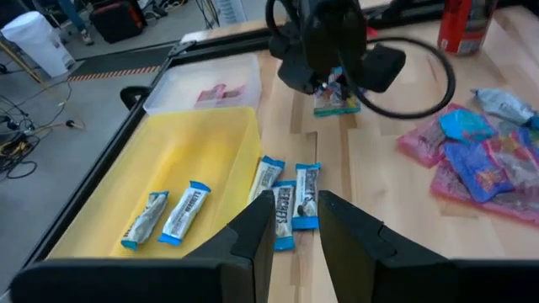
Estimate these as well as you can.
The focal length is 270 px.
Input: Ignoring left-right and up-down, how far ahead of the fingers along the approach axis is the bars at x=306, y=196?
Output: Something like 186mm.
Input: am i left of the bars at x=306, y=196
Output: Yes.
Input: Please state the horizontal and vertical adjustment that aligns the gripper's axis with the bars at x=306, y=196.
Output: It's 30mm to the right and 100mm down in the gripper's frame.
